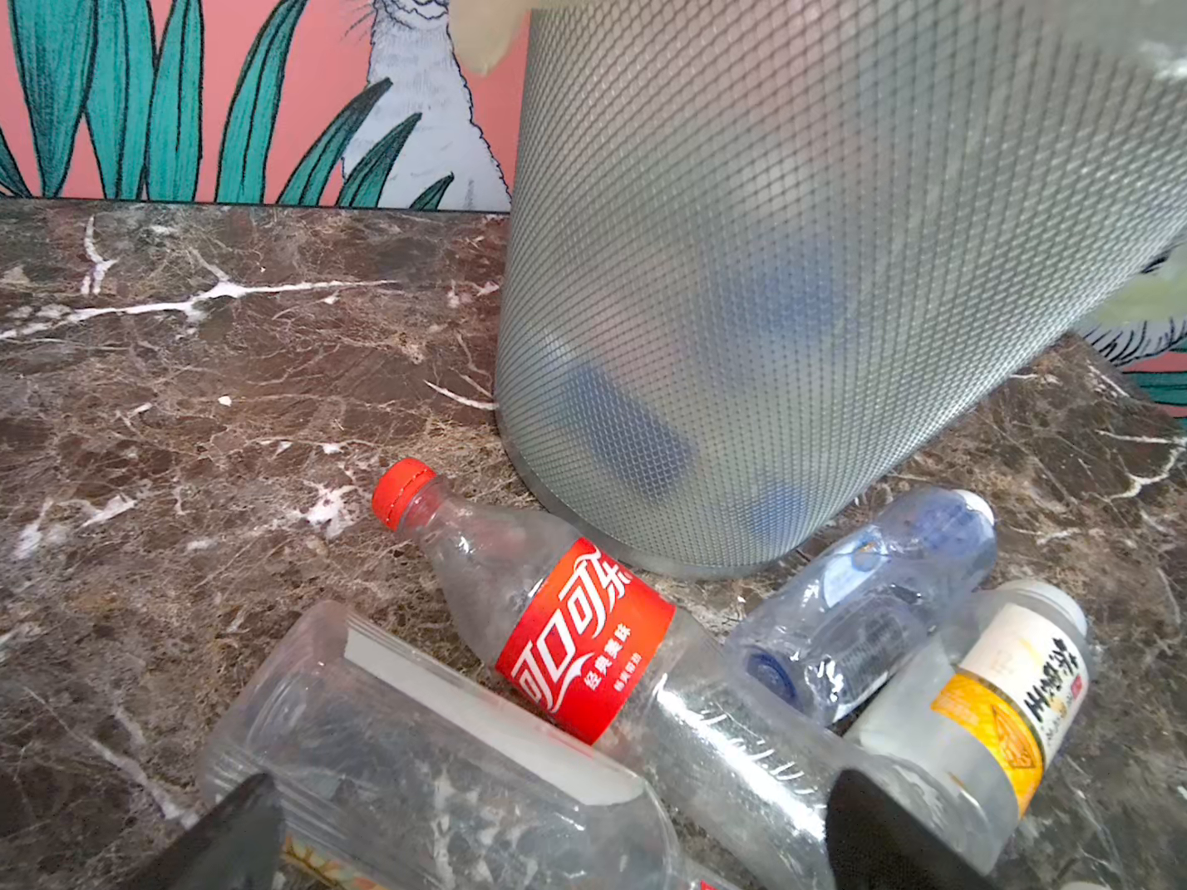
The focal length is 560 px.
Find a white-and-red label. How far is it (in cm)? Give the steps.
Location: (595, 621)
Endpoints: (530, 603), (639, 679)
Span in pixels = sqrt((639 - 530)^2 + (679 - 603)^2) = 133 px
Real span: about 4.5 cm
Depth = focal length * real span / span in pixels = 560 * 4.5 / 133 = 18.9 cm
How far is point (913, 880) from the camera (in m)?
0.074
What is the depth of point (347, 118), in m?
0.404
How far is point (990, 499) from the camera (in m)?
0.382
